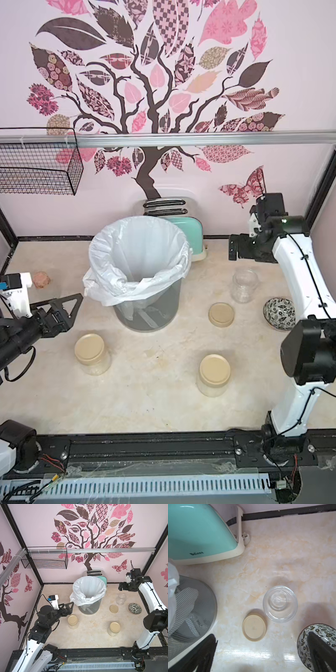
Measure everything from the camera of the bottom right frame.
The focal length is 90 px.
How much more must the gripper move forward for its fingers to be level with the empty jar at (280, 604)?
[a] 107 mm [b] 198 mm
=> b
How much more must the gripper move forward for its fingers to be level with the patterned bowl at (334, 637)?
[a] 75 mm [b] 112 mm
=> b
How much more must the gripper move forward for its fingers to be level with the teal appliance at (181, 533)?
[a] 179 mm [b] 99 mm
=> a
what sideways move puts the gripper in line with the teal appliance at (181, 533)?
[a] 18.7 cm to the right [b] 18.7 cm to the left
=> b
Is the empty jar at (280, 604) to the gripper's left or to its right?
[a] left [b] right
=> b
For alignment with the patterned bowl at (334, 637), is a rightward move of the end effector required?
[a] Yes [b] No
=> a
